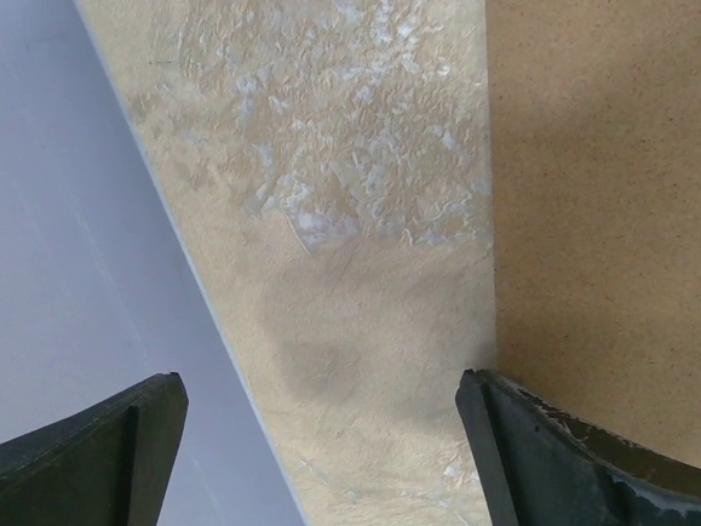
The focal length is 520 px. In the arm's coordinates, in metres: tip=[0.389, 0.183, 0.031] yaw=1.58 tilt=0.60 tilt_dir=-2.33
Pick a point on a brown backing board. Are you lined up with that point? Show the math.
Brown backing board: at (677, 103)
Spot straight below the gripper: (363, 346)
Offset right in the picture ≈ 0.071 m
Offset up in the picture ≈ 0.077 m
Picture right, in the arm's axes = (cos(yaw), sin(yaw)) = (cos(1.58), sin(1.58)) = (-0.009, 1.000)
Picture up, in the arm's axes = (-sin(yaw), cos(yaw)) = (-1.000, -0.009)
Move = offset right · picture right + offset up · picture up = 0.071 · (-0.009, 1.000) + 0.077 · (-1.000, -0.009) = (-0.078, 0.070) m
New position = tip + move = (0.389, 0.183) + (-0.078, 0.070) = (0.311, 0.253) m
Distance to move = √((-0.078)² + 0.070²) = 0.105 m
Lined up (within 0.02 m)? 0.105 ≥ 0.02, so no
